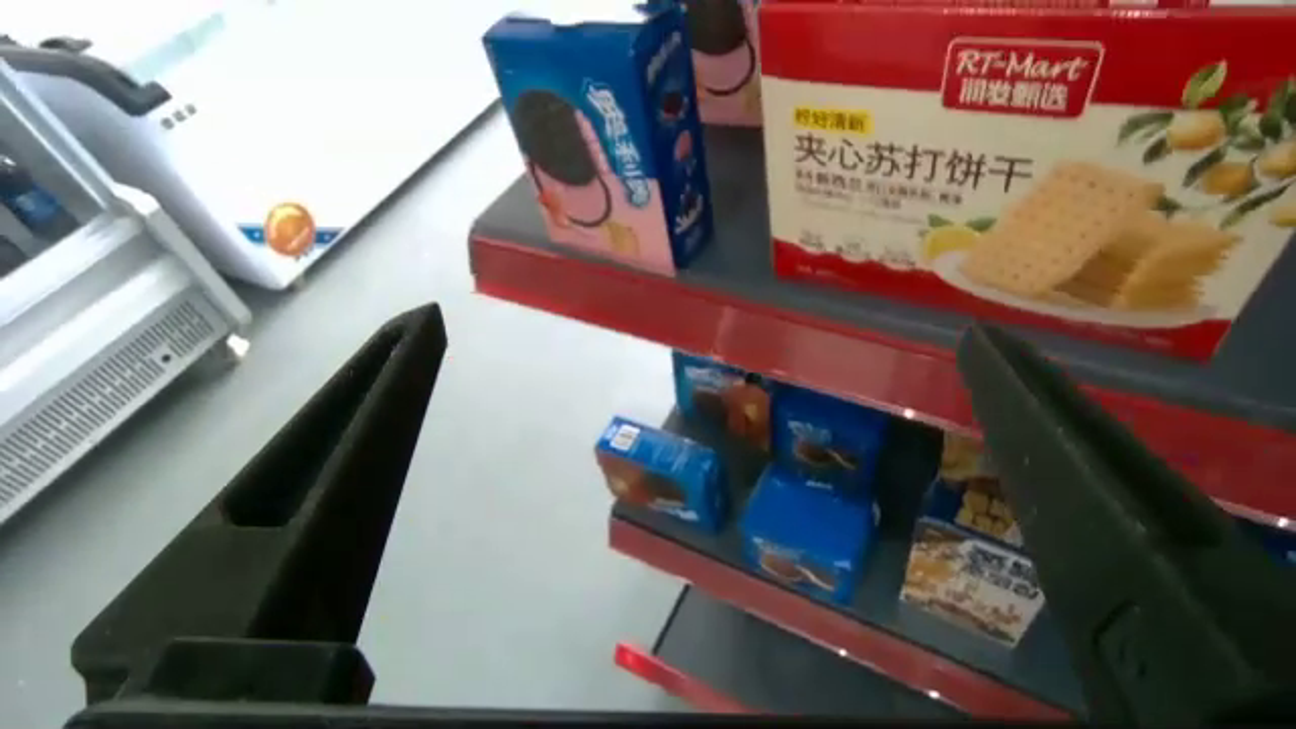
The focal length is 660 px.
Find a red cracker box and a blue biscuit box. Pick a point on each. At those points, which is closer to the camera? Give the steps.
Red cracker box: pixel (1033, 158), depth ≈ 25.5 cm
Blue biscuit box: pixel (592, 73), depth ≈ 31.1 cm
Compare the depths: 25.5 < 31.1
Answer: red cracker box
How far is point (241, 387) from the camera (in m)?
1.811
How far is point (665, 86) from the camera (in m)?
0.318
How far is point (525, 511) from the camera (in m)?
1.435
